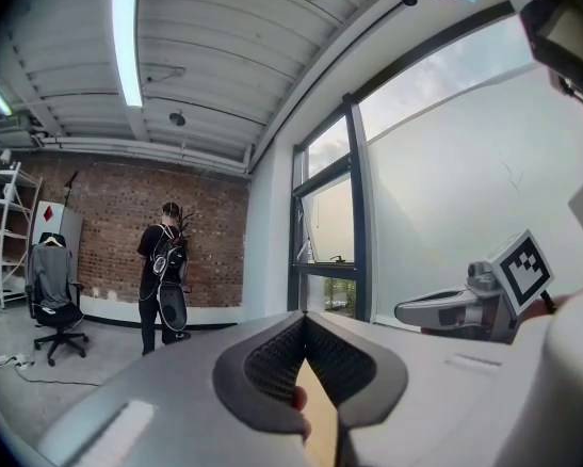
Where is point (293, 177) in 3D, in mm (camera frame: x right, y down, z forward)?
(21, -678, 1889)

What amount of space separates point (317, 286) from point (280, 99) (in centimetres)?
215.1

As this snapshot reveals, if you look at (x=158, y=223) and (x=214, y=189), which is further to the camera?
(x=214, y=189)

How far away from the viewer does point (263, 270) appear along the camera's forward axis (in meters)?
1.680

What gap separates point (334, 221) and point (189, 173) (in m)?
2.445

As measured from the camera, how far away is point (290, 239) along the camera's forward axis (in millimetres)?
1778

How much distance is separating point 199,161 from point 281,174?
4.567ft

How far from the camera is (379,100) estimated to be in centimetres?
100.1

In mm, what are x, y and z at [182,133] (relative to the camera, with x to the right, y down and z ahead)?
(-1719, -1547, 2039)

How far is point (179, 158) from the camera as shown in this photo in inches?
80.99

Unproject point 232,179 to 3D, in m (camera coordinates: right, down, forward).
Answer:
(-1.045, -0.951, 2.713)

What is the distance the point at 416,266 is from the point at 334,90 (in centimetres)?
158.3

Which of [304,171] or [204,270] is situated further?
[204,270]

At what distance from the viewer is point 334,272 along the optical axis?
119.7 cm

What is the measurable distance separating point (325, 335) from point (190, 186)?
292.3cm

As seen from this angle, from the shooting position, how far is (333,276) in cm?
121.5

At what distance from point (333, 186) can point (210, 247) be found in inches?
79.90

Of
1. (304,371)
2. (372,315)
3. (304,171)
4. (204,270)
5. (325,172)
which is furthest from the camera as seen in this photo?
(204,270)

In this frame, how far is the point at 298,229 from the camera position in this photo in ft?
5.869

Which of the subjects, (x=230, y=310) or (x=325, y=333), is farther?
(x=230, y=310)

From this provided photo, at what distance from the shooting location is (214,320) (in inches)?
88.56

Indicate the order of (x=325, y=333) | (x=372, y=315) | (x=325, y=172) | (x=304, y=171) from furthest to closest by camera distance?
(x=304, y=171) → (x=325, y=172) → (x=372, y=315) → (x=325, y=333)

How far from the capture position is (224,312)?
2.348 metres
